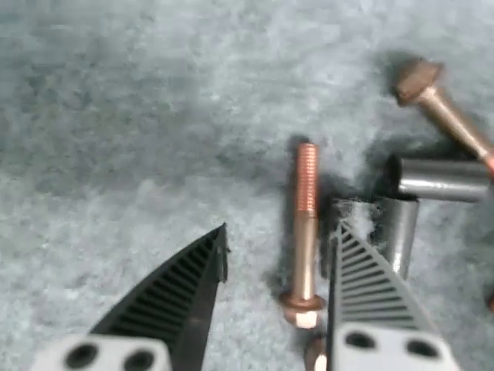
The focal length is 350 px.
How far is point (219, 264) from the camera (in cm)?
11.6
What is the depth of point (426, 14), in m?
0.136
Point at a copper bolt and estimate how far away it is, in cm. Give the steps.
Pixel: (306, 224)
Opposite edges: (297, 148), (303, 328)
Apparent size = sqrt((303 - 297)^2 + (328 - 148)^2) = 180 px
True size ≈ 7.3 cm
Distance = focal length * true size / apparent size = 350 * 7.3 / 180 = 14.2 cm
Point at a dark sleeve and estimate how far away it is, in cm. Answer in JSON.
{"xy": [397, 231], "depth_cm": 13.3}
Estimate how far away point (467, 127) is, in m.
0.133
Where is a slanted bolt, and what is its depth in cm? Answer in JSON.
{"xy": [444, 112], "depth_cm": 13.2}
